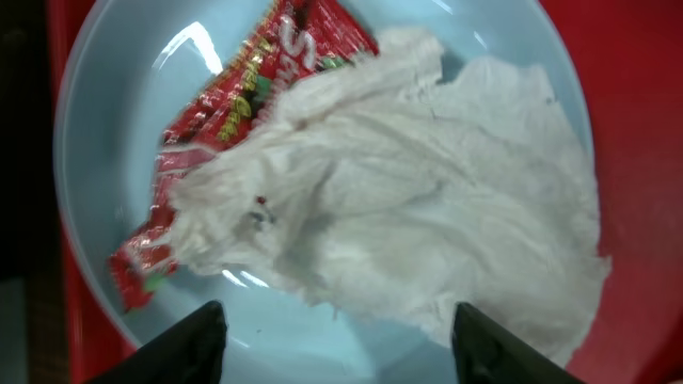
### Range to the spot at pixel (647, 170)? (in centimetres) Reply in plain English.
The range from the camera to the spot at pixel (647, 170) is 12 cm.

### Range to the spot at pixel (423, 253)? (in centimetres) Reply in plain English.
The range from the camera to the spot at pixel (423, 253) is 10 cm.

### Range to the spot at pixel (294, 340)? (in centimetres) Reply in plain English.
The range from the camera to the spot at pixel (294, 340) is 15 cm.

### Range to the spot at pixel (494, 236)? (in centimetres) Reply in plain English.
The range from the camera to the spot at pixel (494, 236) is 10 cm.

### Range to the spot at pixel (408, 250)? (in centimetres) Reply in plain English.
The range from the camera to the spot at pixel (408, 250) is 10 cm.

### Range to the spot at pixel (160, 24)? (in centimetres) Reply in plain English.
The range from the camera to the spot at pixel (160, 24) is 13 cm.

